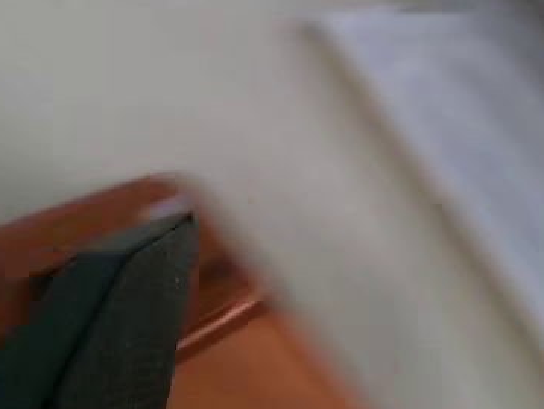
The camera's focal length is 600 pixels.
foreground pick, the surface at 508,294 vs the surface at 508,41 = The surface at 508,294.
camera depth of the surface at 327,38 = 236 millimetres.
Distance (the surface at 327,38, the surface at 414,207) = 83 millimetres.
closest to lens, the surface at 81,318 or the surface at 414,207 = The surface at 81,318.
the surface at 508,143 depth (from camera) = 227 millimetres.
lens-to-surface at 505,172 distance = 216 millimetres.
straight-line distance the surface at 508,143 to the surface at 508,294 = 73 millimetres.
